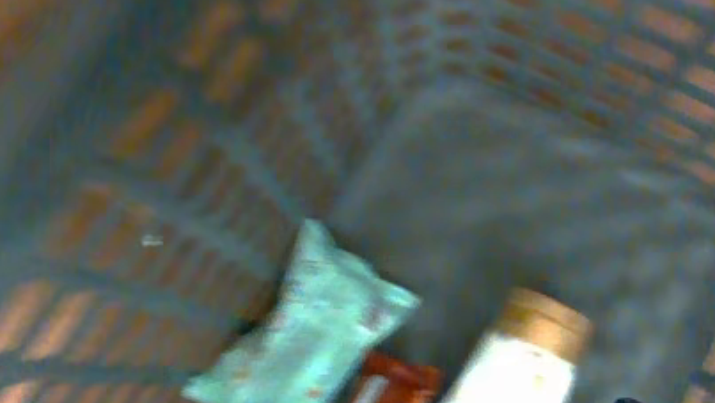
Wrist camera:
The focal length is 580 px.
1. Depth estimate for the point at column 236, row 252, please. In centimetres, please. Return JSON.
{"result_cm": 28.3}
2. Which has more distance from the camera: the point at column 607, row 270 or the point at column 263, row 114? Return JSON.
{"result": "point at column 607, row 270"}
3. Determine whether the point at column 267, row 165 is located at a distance greater than 20 cm from the camera. Return JSON.
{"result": true}
